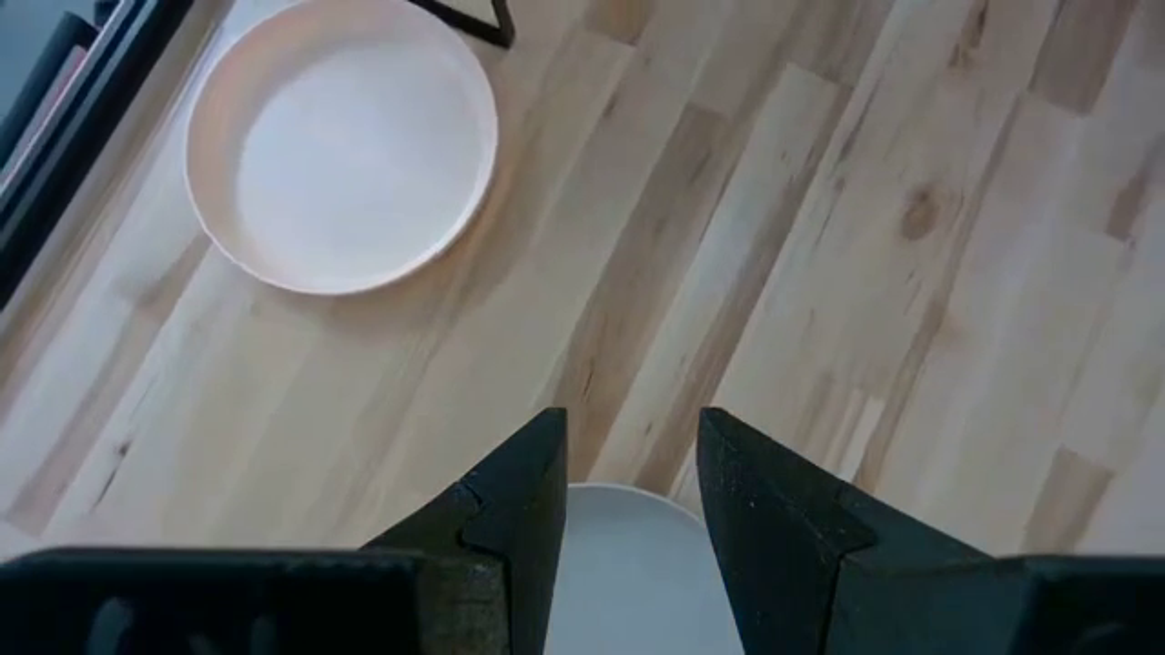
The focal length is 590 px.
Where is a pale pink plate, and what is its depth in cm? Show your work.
Pixel: (341, 137)
Edge pixels: (188, 147), (496, 147)
Apparent size = 496 - 188 = 308 px
Physical size ≈ 18.4 cm
Distance = focal length × physical size / apparent size = 590 × 18.4 / 308 = 35.2 cm
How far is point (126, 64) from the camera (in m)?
0.363
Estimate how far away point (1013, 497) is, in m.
0.321
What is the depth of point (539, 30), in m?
0.371
